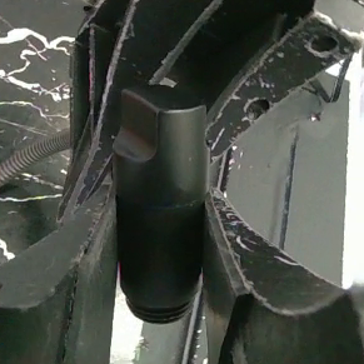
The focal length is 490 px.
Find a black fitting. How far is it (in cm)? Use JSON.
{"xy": [160, 169], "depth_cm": 11.8}
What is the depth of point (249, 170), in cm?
44.1
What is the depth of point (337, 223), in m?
0.442
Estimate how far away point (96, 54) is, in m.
0.185
